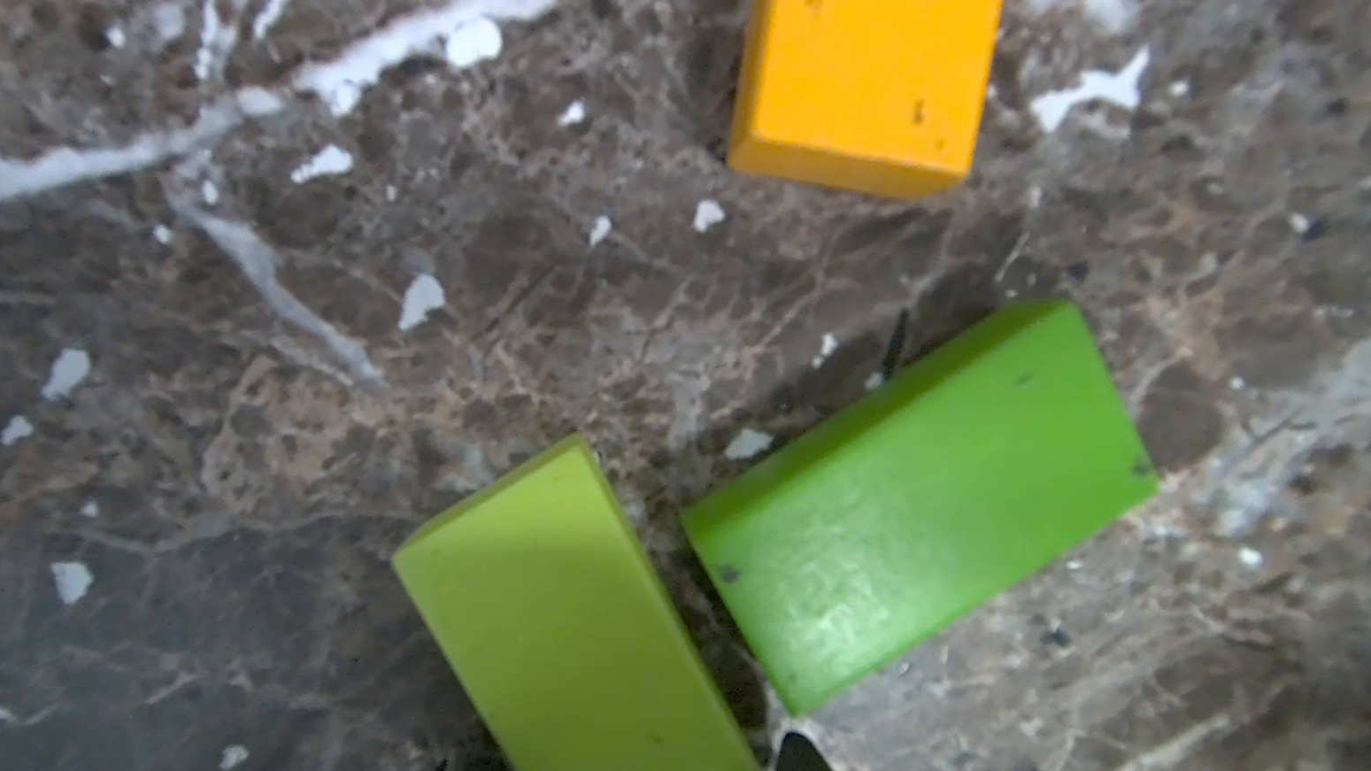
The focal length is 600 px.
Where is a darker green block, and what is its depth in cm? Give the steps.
Position in the image: (916, 507)
Edge pixels: (734, 615), (1110, 378)
Span in pixels = sqrt((1110 - 734)^2 + (615 - 378)^2) = 444 px
True span ≈ 5.9 cm
Depth = focal length * true span / span in pixels = 600 * 5.9 / 444 = 8.0 cm
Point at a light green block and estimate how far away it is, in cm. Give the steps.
Position in the image: (579, 645)
Edge pixels: (494, 737), (684, 627)
Span in pixels = sqrt((684 - 494)^2 + (737 - 627)^2) = 220 px
True span ≈ 3.0 cm
Depth = focal length * true span / span in pixels = 600 * 3.0 / 220 = 8.2 cm
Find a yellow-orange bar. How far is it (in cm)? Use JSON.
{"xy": [861, 47], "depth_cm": 7.4}
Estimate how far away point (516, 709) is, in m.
0.083
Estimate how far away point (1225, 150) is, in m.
0.092
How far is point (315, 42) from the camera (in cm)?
8.6
